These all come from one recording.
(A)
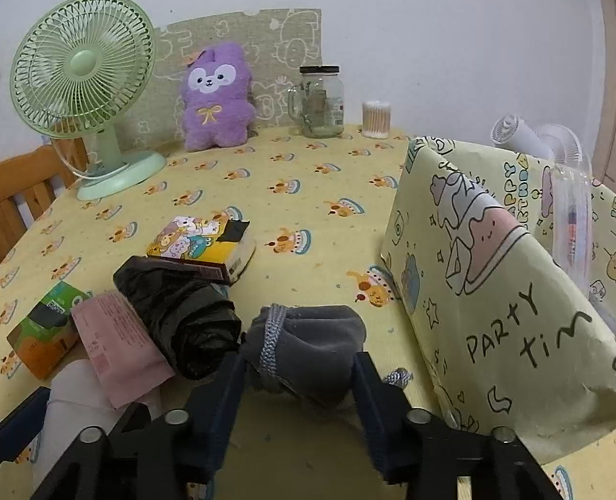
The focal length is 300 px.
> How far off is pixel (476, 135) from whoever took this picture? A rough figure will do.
27 inches
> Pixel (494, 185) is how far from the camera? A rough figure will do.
6 inches
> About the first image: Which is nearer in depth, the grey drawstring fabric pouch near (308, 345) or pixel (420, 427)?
pixel (420, 427)
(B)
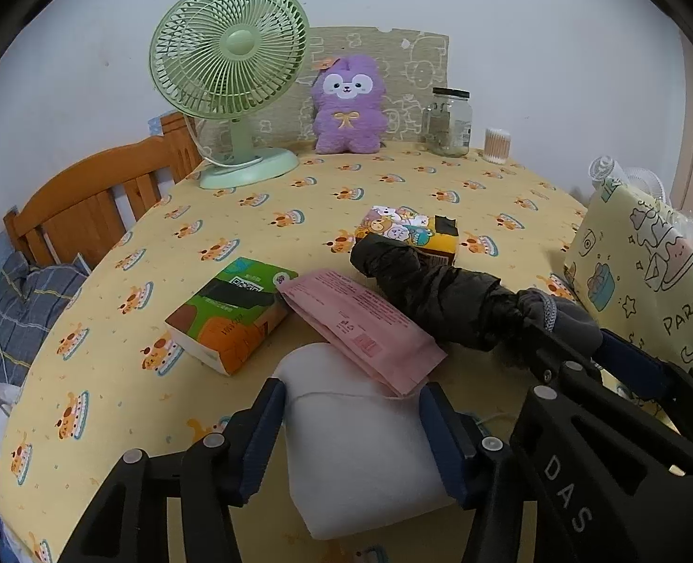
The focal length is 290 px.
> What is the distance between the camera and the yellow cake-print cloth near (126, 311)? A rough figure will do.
7 inches
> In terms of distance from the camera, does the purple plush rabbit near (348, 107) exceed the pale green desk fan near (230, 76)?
yes
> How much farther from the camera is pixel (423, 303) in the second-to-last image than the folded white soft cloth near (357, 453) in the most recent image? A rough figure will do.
2 inches
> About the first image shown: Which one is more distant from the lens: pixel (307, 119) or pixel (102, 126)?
pixel (307, 119)
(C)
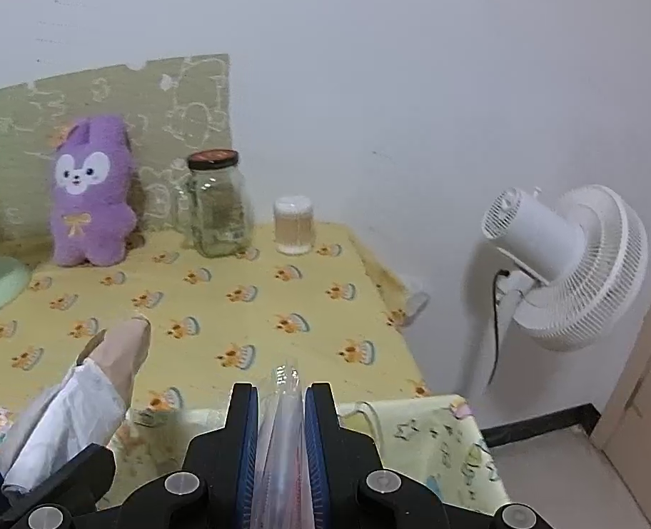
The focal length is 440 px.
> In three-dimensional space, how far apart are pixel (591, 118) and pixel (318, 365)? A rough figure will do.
30 inches
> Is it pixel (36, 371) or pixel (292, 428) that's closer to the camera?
pixel (292, 428)
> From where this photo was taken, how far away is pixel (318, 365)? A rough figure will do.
16 inches
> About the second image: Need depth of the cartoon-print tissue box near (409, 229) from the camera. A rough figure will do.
8 inches
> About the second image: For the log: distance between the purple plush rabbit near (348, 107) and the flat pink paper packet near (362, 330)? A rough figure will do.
18 inches
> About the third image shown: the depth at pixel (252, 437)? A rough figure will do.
4 inches
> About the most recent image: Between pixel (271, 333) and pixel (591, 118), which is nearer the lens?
pixel (271, 333)
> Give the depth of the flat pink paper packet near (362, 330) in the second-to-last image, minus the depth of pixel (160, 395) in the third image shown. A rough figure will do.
-9 inches
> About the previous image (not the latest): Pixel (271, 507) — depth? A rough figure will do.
3 inches
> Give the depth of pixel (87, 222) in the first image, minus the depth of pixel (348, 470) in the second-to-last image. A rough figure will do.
9 inches
